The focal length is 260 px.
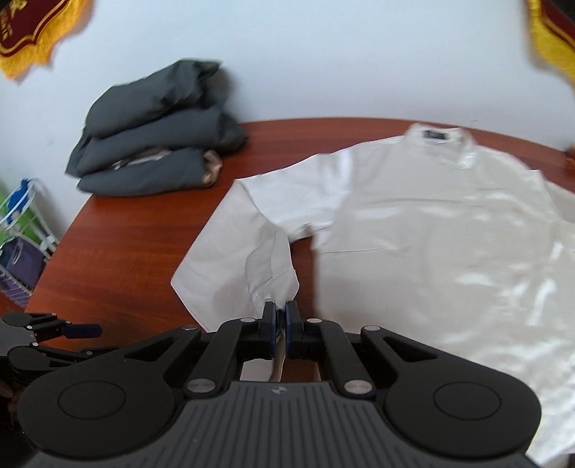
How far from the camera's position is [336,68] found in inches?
19.15

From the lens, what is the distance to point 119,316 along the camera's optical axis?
0.326m

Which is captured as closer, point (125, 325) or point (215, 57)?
point (125, 325)

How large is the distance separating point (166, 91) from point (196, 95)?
0.187ft

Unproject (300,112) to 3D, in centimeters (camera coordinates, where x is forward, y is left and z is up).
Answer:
(59.0, -4.9, 32.1)

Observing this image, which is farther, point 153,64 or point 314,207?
point 153,64

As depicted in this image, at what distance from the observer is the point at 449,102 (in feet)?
1.584

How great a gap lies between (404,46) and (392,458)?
644mm

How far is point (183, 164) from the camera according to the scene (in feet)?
1.489

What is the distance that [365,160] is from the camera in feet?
1.446

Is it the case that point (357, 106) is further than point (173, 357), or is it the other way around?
point (357, 106)

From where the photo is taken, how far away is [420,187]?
1.294 ft

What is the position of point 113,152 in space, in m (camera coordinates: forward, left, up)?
(0.470, 0.358, 0.199)

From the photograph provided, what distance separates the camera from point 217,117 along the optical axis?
1.475 ft

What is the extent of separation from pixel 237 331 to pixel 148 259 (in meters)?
0.352

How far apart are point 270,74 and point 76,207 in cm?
112.9

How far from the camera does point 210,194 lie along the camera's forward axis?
1.506 ft

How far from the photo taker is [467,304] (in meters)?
0.257

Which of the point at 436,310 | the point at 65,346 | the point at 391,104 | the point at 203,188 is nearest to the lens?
the point at 436,310

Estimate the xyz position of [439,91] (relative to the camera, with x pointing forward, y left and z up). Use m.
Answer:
(0.470, -0.373, 0.360)

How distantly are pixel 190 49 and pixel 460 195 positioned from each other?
2.088 feet

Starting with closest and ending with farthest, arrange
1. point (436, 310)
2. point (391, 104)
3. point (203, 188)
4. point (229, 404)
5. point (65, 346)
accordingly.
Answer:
point (229, 404) < point (436, 310) < point (65, 346) < point (203, 188) < point (391, 104)

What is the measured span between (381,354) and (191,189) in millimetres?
475
